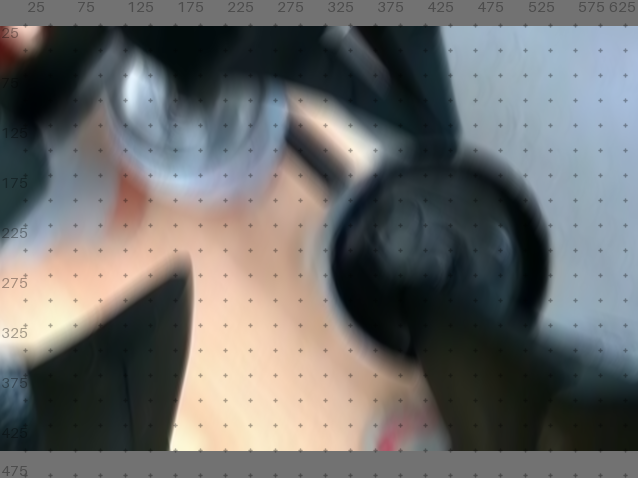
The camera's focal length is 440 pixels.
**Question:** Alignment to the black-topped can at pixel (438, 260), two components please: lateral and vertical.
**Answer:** Right 3.1 centimetres, then up 0.6 centimetres

